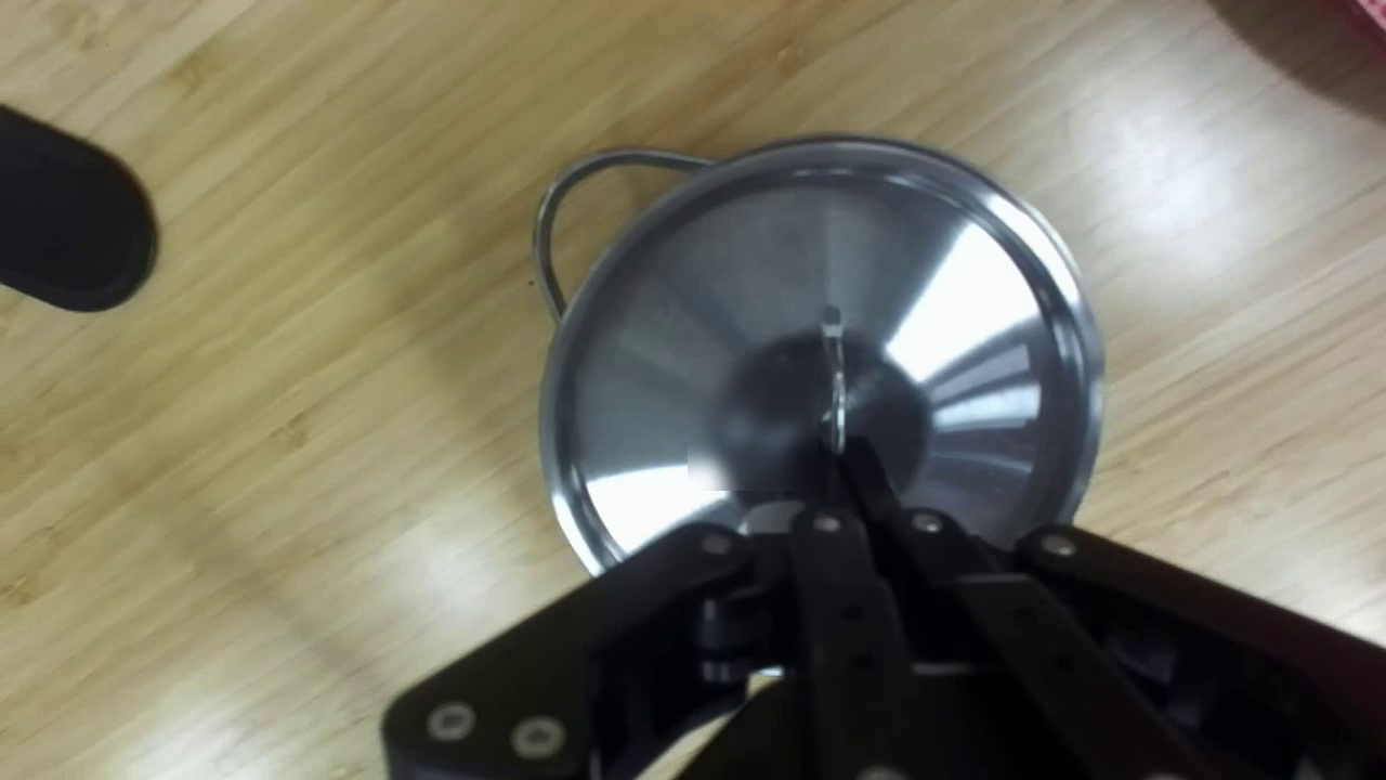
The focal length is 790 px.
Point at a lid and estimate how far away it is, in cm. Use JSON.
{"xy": [693, 325], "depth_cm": 16.8}
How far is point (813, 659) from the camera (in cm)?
8.9
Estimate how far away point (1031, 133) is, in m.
0.21
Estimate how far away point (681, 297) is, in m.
0.17
